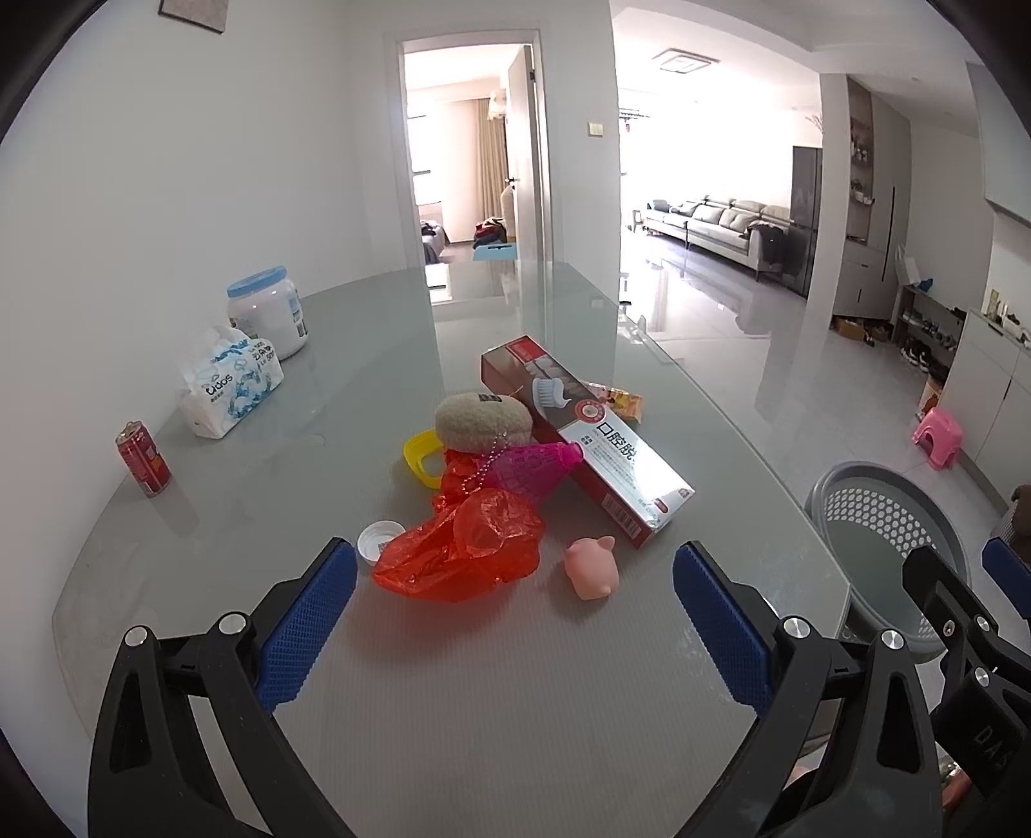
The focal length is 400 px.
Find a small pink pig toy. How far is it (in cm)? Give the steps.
Position in the image: (591, 568)
Opposite edges: (564, 572), (617, 565)
Span in the image = sqrt((617 - 564)^2 + (572 - 565)^2) = 53 px
Real span: about 3.5 cm
Distance from the camera = focal length * real span / span in the image = 400 * 3.5 / 53 = 26.4 cm
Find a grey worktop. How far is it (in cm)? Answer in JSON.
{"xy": [517, 722], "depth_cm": 18.5}
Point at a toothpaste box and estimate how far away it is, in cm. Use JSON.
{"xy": [586, 438], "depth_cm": 29.8}
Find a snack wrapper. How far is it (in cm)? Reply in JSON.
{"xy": [623, 403], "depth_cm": 41.4}
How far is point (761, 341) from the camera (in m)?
2.35
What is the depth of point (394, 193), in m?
1.86
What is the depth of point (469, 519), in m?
0.22
